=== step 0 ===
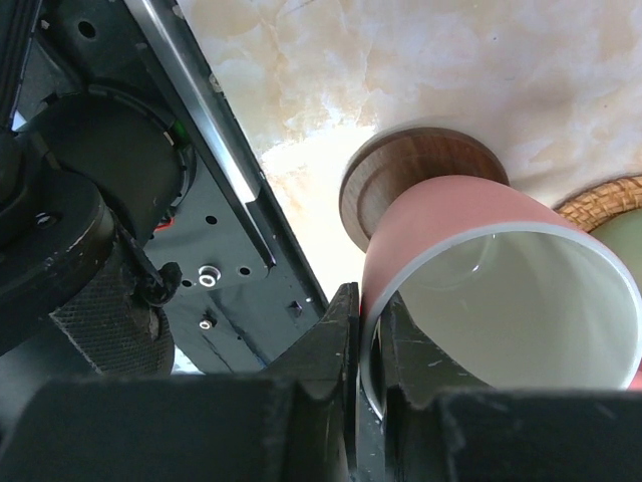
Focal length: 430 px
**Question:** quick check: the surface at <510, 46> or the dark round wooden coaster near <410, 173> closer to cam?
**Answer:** Closer: the surface at <510, 46>

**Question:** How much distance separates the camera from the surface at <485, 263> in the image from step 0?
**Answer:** The camera is 19.9cm from the surface at <485, 263> in the image from step 0.

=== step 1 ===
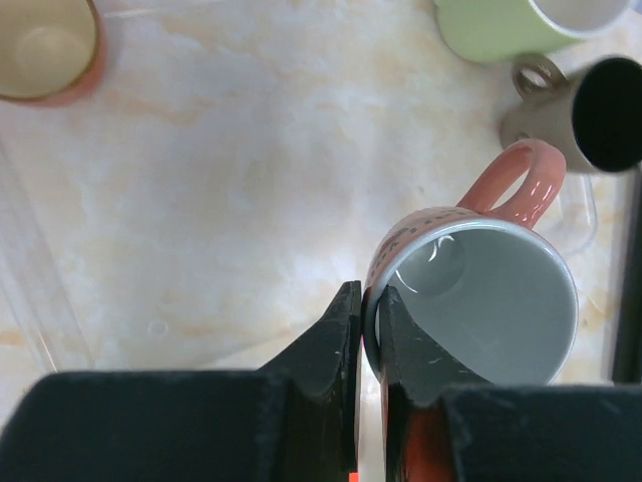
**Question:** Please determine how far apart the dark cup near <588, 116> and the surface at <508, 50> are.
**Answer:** Around 6.7cm, point to point.

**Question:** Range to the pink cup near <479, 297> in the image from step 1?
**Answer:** Depth: 17.2cm.

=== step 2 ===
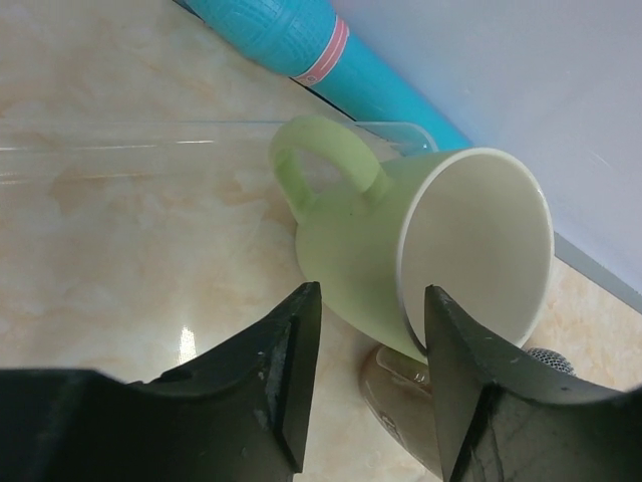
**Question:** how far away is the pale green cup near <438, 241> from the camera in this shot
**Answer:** The depth is 19.2cm.

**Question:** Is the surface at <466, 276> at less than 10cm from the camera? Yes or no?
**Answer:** No.

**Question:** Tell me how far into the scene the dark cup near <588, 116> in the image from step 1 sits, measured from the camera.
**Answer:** Depth: 25.0cm.

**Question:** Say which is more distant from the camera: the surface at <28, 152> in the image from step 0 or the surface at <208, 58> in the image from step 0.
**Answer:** The surface at <208, 58> in the image from step 0 sits farther back.

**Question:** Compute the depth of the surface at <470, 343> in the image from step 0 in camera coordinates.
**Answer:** Roughly 17.8cm from the viewpoint.

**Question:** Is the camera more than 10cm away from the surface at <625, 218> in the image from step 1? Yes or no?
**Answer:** Yes.

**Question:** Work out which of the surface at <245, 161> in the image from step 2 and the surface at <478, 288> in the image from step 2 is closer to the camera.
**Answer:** That's the surface at <478, 288> in the image from step 2.

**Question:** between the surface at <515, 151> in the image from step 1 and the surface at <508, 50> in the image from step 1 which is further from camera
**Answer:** It would be the surface at <508, 50> in the image from step 1.

